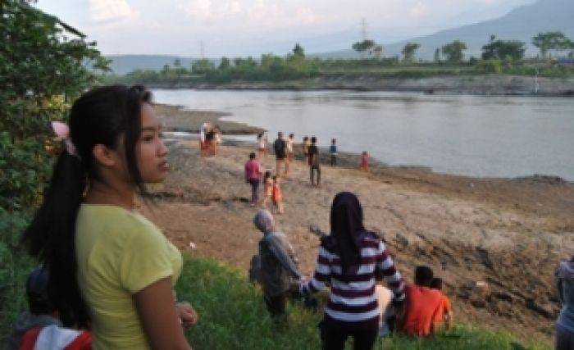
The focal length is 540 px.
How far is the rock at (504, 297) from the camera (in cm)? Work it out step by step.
Endpoints: (494, 294), (513, 299)
Physical span ≈ 37.6 cm
Span in pixels = sqrt((513 - 494)^2 + (299 - 294)^2) = 20 px
Distance = focal length * physical span / span in pixels = 540 * 37.6 / 20 = 1015.2 cm
